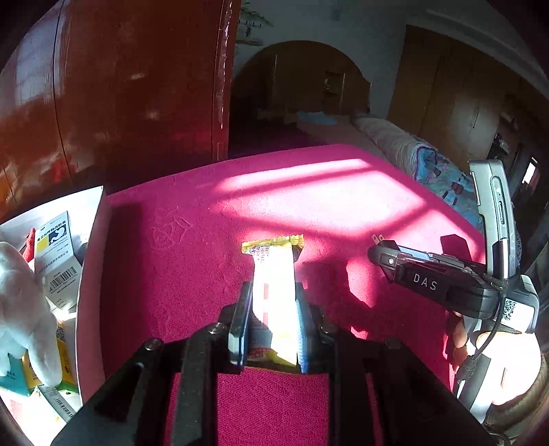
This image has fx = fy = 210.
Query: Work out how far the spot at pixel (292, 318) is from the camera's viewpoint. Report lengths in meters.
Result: 0.093 m, roughly.
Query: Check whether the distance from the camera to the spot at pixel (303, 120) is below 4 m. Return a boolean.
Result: true
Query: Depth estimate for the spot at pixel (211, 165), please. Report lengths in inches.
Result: 12.6 in from the camera.
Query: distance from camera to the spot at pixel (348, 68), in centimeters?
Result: 168.3 cm, roughly.
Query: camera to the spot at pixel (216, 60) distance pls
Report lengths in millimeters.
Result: 215 mm, roughly.
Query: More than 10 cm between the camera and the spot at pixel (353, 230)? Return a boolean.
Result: true
